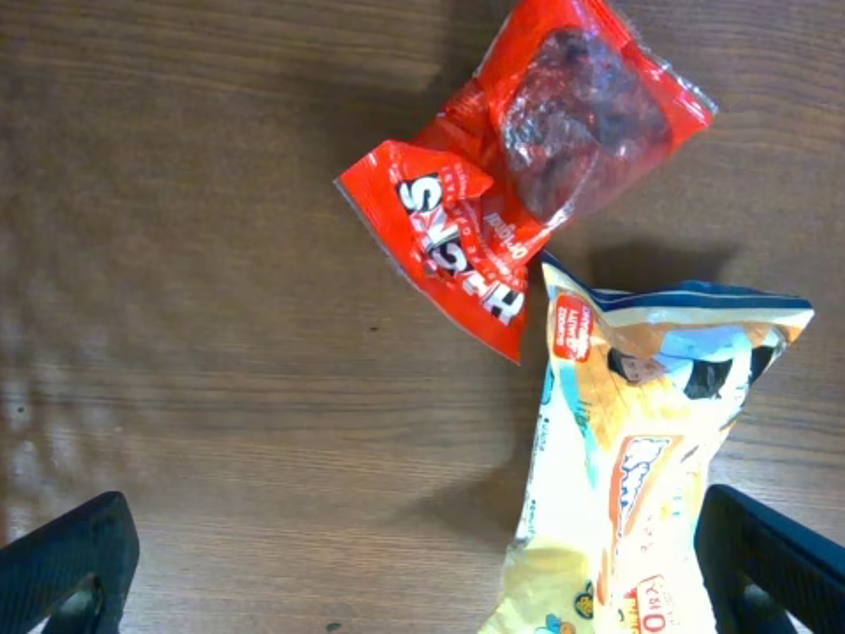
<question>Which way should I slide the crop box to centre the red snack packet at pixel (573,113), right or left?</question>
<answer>right</answer>
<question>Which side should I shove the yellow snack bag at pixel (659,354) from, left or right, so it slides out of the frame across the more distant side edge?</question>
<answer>right</answer>
